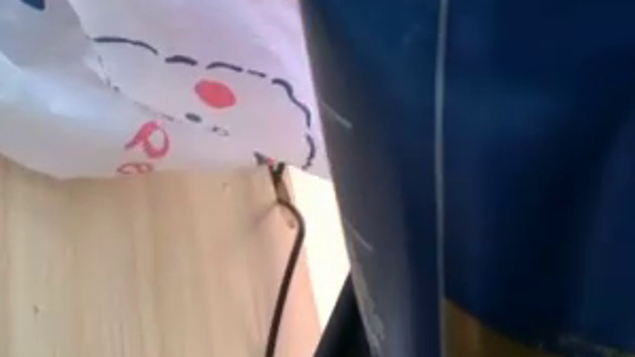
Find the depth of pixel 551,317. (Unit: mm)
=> 53 millimeters or so.
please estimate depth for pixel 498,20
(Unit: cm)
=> 4.5 centimeters, roughly.
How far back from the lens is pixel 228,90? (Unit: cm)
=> Approximately 20.5 centimeters.
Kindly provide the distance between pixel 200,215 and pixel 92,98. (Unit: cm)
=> It comes to 16.6 centimeters.
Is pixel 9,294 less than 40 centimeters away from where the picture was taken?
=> yes
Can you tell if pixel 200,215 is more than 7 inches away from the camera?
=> yes
